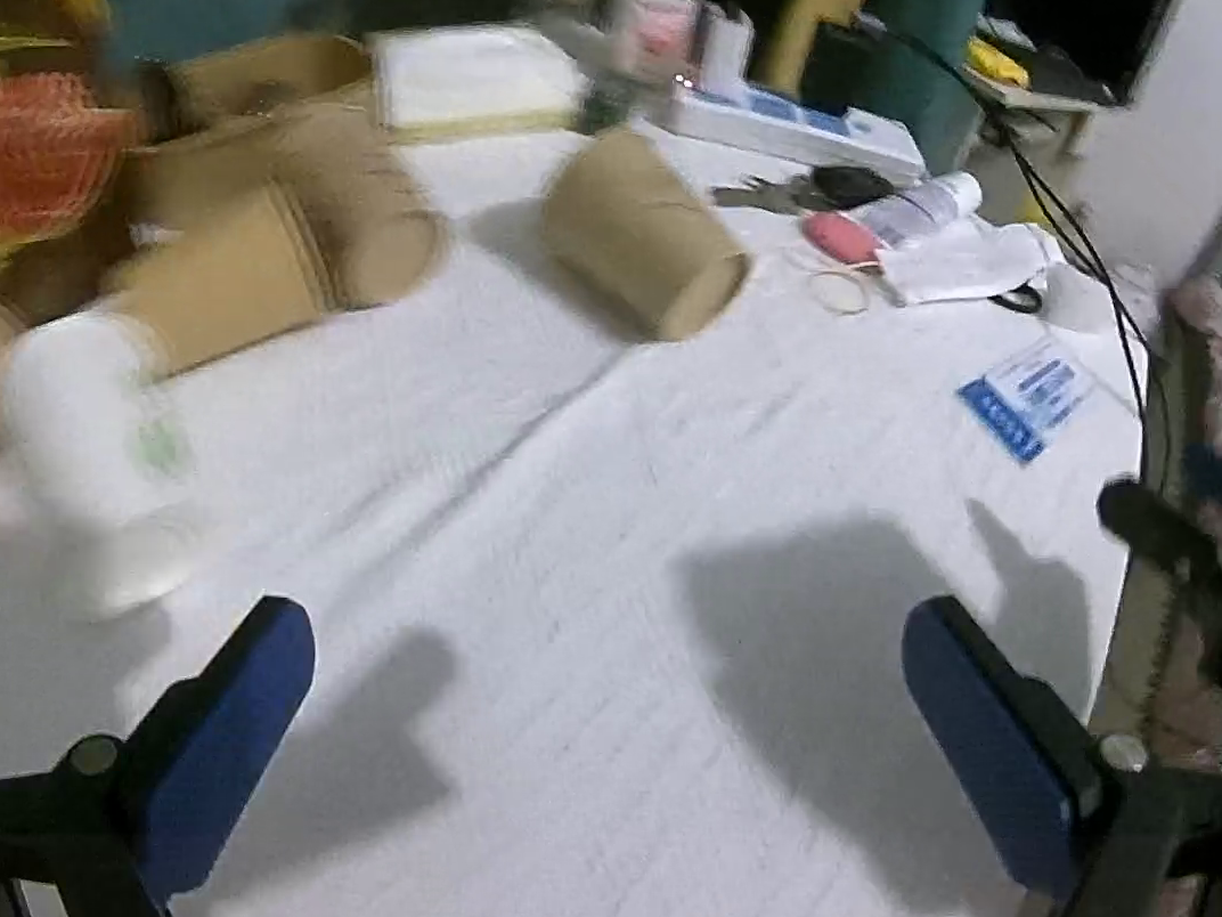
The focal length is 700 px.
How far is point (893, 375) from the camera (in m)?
0.336
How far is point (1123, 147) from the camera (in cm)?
143.5
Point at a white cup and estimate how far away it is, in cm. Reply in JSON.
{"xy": [96, 467], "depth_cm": 17.1}
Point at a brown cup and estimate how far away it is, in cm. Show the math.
Location: (643, 250)
Edges: (563, 165), (716, 317)
Span in the image = √((716 − 563)² + (317 − 165)²) = 216 px
Physical span ≈ 9.9 cm
Distance = focal length × physical span ÷ span in the image = 700 × 9.9 ÷ 216 = 32.1 cm
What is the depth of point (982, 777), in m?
0.077
